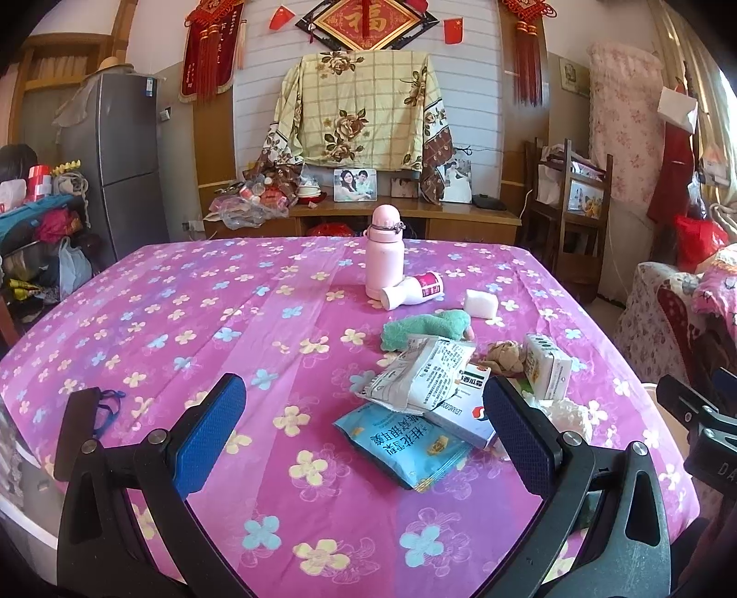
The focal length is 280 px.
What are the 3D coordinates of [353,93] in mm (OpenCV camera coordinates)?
(-66, -1180, 1297)

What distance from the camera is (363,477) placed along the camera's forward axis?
0.760ft

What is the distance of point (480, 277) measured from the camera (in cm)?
61.3

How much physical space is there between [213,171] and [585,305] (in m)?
2.588

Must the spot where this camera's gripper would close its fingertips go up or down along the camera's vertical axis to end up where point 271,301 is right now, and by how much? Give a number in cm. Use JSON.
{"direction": "up", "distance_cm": 3.3}

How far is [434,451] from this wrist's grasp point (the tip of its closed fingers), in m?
0.165

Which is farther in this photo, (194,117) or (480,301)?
(194,117)

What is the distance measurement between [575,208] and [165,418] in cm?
181.2

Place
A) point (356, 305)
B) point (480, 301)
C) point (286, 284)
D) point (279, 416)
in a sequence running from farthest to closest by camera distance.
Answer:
point (286, 284) → point (356, 305) → point (480, 301) → point (279, 416)

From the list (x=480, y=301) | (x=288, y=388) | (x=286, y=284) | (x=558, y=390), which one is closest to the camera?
(x=558, y=390)

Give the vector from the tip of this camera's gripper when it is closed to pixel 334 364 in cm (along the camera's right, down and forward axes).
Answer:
(-4.1, 5.1, 24.4)

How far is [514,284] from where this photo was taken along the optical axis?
1.923ft

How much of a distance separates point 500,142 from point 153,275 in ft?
6.339

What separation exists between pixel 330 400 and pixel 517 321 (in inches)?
13.91

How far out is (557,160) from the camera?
1139 millimetres

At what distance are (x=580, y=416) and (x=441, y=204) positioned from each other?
5.119 ft

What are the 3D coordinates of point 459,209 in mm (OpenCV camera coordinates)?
(541, -530, 1517)

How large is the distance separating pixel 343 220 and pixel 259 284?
1.083 m

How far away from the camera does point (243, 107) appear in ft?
4.674

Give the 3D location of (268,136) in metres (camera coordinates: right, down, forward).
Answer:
(-0.547, -0.934, 1.355)

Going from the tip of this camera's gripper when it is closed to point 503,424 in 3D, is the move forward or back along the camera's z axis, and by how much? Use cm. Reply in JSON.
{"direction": "back", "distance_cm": 3.9}

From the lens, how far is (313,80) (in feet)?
4.126

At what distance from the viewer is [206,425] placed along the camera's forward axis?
0.251 ft

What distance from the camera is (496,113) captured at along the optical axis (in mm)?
1380

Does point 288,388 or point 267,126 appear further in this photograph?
point 267,126

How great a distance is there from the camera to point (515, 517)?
0.175 metres

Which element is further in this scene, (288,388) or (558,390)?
(288,388)
